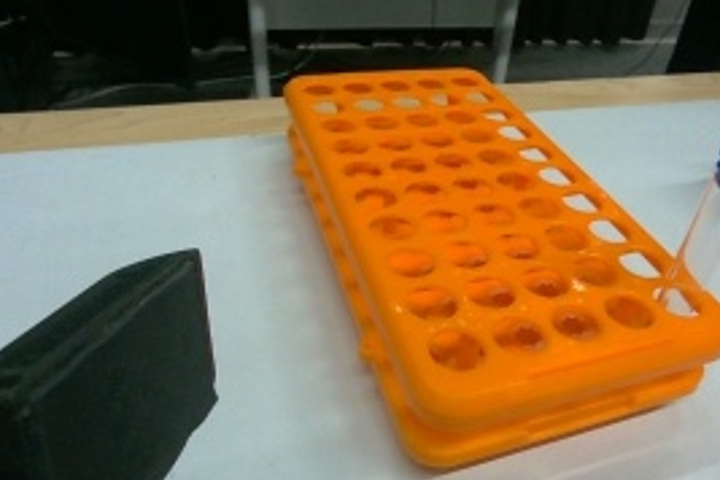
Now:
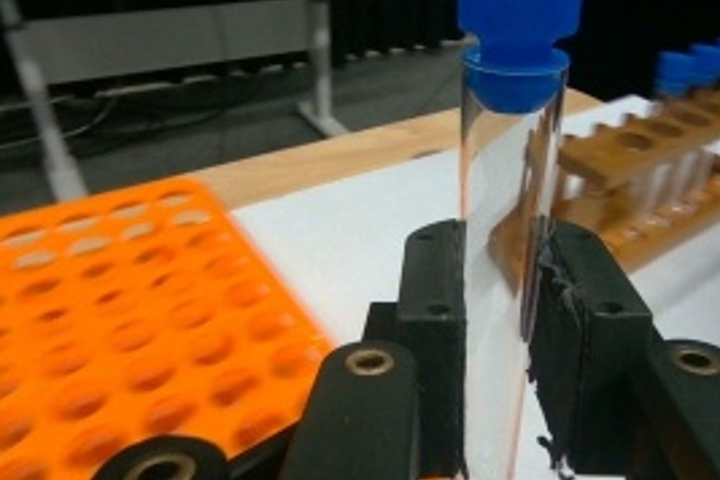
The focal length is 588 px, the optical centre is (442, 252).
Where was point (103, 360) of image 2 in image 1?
[435, 171]
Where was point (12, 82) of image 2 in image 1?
[240, 24]
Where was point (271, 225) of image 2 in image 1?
hidden
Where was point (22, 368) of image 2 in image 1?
[380, 164]
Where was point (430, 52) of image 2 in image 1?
[605, 48]
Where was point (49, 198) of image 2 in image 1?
hidden
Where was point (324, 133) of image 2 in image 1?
hidden
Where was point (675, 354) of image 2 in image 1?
on the gripper
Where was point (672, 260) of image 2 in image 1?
out of view
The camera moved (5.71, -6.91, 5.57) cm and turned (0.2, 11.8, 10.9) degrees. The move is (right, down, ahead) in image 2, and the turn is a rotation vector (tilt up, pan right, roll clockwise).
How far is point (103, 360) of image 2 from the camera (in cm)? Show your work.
Same point in image 1: (435, 171)
Lens distortion: small
Without the rotation = (435, 171) rotated by (-0.2, -11.8, -10.9) degrees = (297, 186)
Shift in x = 297 − 103 = 194 px
Pixels from centre = 297 − 442 = -145 px
Depth = (focal length × move right − pixels from centre × move ahead) / shift = (588 × 5.71 − (-145) × 5.57) / 194 = (3357.48 − (-807.65)) / 194 = 4165.13 / 194 = 21.5 cm
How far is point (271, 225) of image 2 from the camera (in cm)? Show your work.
Same point in image 1: hidden, so can't triangulate
Depth by eye ≈ 37.1 cm
